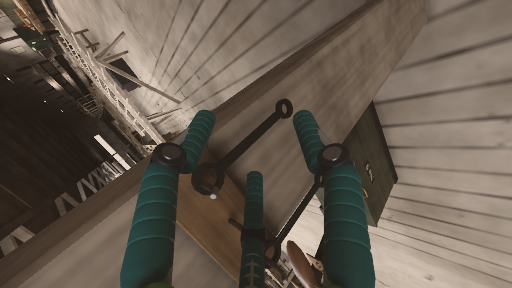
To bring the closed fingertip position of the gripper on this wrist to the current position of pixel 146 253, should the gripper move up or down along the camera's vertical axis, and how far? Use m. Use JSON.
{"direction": "down", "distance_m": 0.028}

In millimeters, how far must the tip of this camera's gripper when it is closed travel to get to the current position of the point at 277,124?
226

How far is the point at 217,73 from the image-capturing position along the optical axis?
8.203 feet

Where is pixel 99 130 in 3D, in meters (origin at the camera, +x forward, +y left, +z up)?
(32.658, 27.693, 2.389)

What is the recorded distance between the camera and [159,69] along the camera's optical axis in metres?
3.768

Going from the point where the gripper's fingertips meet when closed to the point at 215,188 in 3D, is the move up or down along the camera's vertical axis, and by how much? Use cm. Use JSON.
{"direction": "down", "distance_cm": 4.2}

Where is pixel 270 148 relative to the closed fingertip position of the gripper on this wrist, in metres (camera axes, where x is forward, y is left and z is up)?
(0.208, -0.028, -0.005)

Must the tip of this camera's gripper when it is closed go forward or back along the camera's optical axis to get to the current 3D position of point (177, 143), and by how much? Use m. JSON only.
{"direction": "back", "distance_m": 0.040}

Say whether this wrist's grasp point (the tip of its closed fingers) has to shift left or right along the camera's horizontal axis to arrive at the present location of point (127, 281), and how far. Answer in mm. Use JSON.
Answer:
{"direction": "left", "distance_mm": 33}

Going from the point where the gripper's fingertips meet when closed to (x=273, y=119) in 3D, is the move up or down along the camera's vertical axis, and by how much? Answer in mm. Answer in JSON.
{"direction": "up", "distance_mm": 41}

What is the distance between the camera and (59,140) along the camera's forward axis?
15214 mm

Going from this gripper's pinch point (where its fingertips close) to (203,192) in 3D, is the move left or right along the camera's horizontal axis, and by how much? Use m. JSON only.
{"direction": "left", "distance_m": 0.062}

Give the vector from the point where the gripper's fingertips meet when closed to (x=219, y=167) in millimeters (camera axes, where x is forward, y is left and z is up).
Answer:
(104, 45, -26)

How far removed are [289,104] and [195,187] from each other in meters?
0.195

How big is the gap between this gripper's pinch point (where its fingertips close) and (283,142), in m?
0.234

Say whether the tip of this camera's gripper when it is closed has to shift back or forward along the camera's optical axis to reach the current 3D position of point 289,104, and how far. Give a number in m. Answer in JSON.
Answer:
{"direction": "forward", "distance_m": 0.177}

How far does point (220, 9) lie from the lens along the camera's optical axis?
1.790 m

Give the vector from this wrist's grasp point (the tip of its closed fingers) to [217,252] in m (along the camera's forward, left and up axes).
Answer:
(0.130, 0.053, -0.149)
